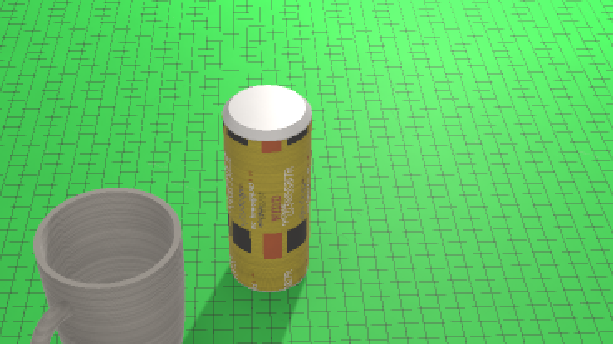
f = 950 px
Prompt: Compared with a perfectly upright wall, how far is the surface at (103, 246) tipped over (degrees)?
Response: 2

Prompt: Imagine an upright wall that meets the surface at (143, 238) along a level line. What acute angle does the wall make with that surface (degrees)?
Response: 2

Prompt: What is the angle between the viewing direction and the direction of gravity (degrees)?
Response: 50

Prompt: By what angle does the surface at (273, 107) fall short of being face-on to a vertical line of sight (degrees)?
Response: 0

